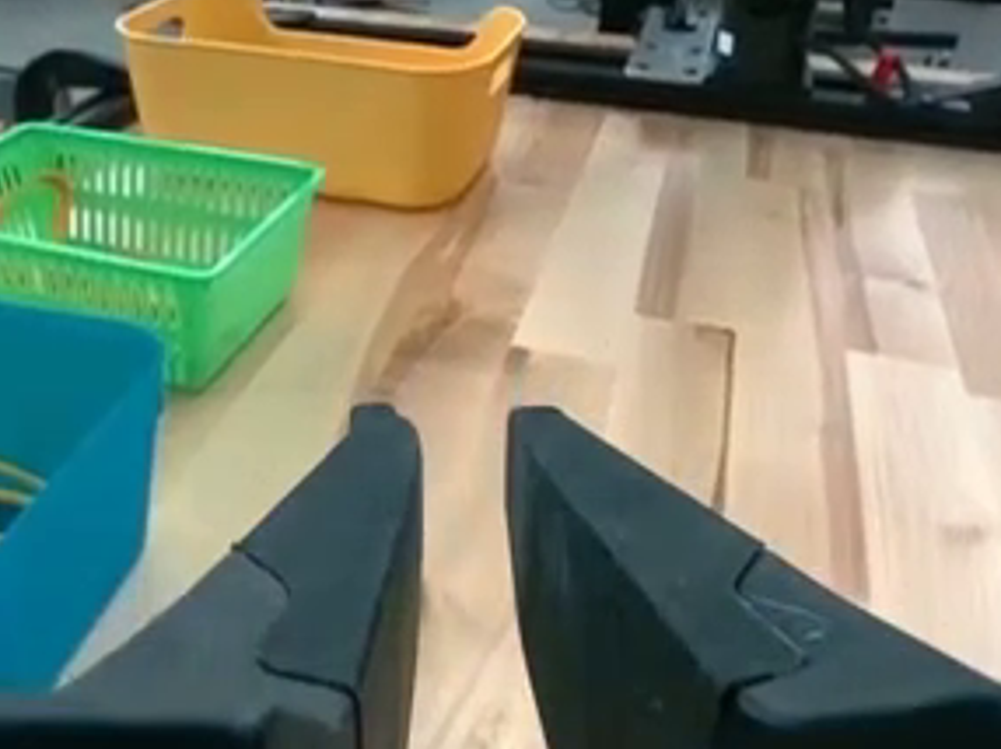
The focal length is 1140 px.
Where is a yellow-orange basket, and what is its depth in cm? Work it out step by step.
Location: (365, 106)
Opposite edges: (132, 74), (501, 113)
Apparent size = sqrt((501 - 132)**2 + (113 - 74)**2) = 371 px
True size ~ 19.0 cm
Distance = focal length * true size / apparent size = 1140 * 19.0 / 371 = 58.4 cm
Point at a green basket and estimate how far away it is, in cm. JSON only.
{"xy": [117, 225], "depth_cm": 51.5}
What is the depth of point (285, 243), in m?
0.452
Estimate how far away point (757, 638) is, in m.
0.063
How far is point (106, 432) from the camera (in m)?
0.291
